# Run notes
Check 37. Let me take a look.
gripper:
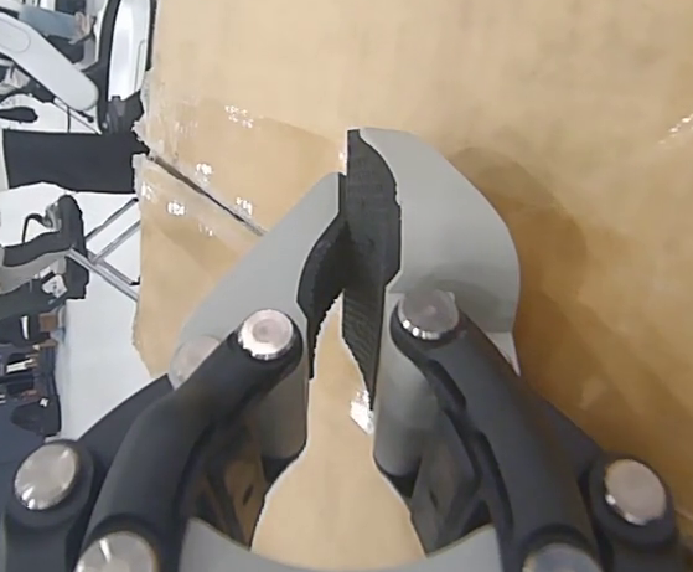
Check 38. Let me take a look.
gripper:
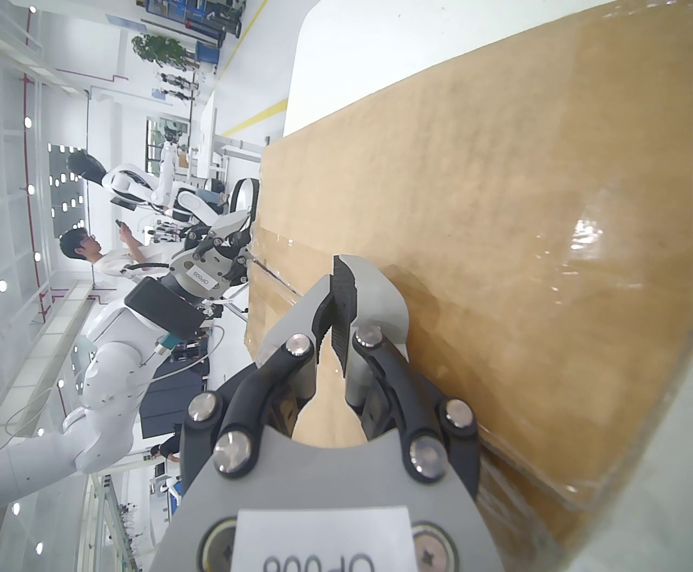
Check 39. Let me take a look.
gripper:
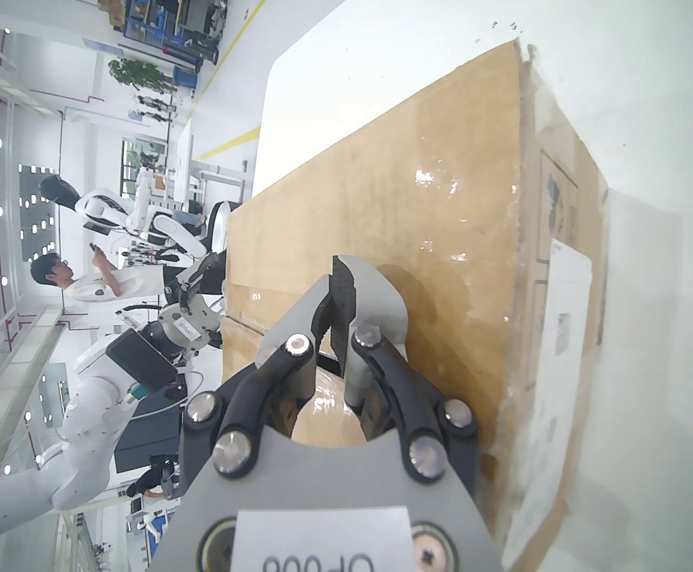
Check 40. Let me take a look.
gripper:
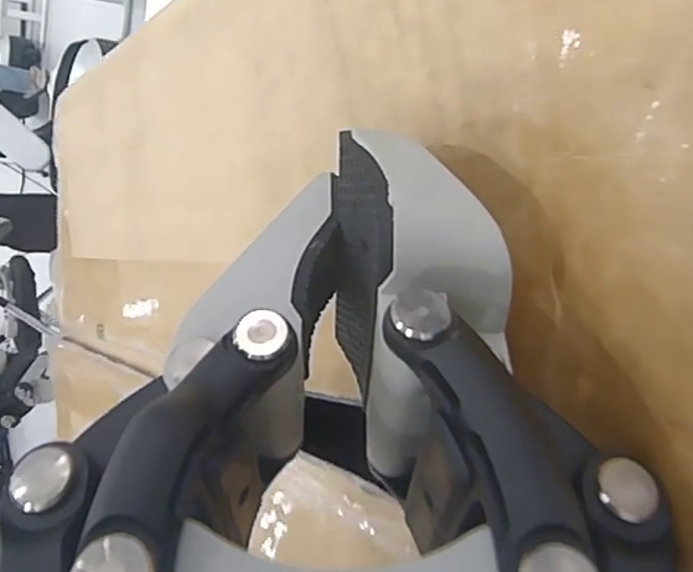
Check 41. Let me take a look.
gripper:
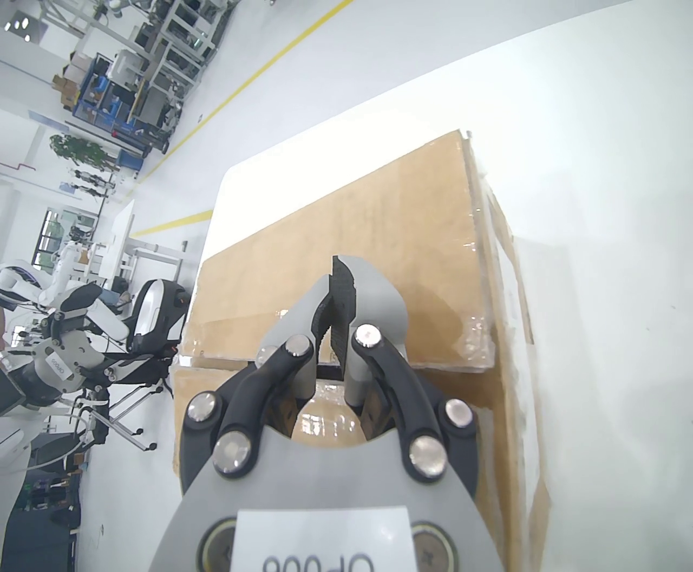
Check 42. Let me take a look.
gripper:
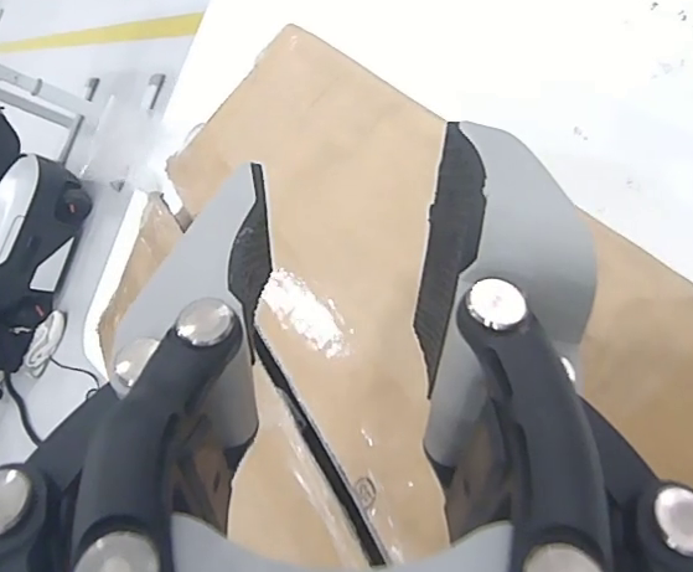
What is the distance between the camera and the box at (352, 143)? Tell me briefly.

Roughly 0.26 m.

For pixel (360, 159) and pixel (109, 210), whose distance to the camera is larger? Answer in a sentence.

Pixel (109, 210) lies farther out.

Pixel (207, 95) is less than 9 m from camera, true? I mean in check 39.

Yes.

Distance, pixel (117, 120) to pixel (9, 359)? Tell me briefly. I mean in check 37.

Estimated: 3.75 m.

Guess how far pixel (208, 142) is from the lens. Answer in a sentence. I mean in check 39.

That's 4.05 m.

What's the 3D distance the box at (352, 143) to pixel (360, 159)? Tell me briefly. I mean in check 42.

About 0.01 m.

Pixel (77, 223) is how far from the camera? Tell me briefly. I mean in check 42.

Roughly 2.32 m.

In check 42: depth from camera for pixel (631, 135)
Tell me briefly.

Around 0.34 m.

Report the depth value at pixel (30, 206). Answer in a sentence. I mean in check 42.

It's roughly 2.13 m from the lens.

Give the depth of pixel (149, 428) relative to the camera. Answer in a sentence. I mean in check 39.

It's about 3.73 m away.

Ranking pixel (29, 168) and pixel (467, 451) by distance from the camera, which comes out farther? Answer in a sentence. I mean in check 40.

Pixel (29, 168) is further.

